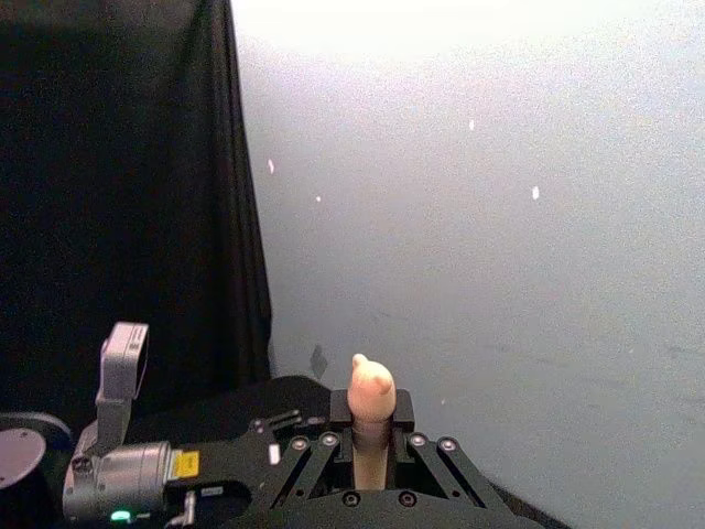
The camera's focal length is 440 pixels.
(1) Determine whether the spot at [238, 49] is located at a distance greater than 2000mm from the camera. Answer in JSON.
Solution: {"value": false}
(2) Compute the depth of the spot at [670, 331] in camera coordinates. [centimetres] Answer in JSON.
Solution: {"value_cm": 37.2}
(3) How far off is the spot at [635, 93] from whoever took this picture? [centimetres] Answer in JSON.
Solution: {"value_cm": 36.9}
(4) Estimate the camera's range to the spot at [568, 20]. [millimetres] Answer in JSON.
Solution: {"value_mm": 404}
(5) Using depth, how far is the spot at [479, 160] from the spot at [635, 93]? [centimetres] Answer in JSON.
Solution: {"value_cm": 16.7}
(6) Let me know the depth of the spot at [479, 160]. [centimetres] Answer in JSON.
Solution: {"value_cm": 50.5}
